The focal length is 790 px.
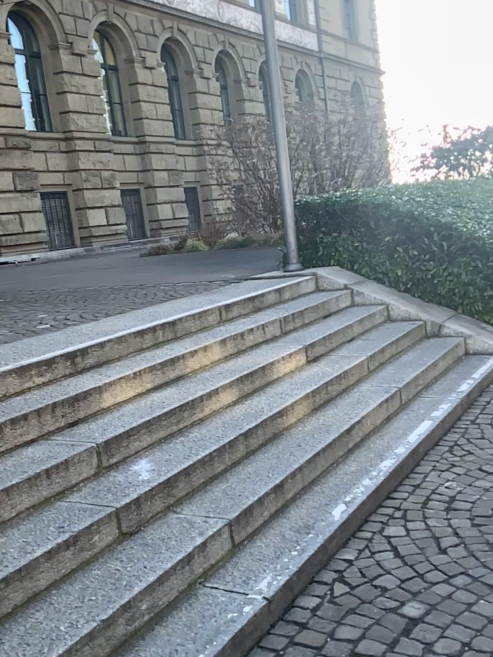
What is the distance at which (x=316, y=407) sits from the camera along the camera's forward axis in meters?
4.84

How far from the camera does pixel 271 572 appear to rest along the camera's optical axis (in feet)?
10.2

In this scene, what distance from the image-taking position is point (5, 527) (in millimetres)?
3027

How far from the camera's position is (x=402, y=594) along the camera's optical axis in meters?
3.04

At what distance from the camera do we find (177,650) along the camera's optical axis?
8.71ft

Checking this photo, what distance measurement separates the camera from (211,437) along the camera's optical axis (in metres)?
4.08

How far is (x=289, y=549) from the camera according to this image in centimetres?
331

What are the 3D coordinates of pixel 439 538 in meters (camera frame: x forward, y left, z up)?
(3.48, -0.86, -0.93)

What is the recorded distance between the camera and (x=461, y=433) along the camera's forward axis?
4.80 metres

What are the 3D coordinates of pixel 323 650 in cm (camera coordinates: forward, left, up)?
(272, -27, -111)

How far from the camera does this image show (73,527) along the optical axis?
10.2 ft

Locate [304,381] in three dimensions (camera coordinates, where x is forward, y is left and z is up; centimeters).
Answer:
(482, -36, -32)
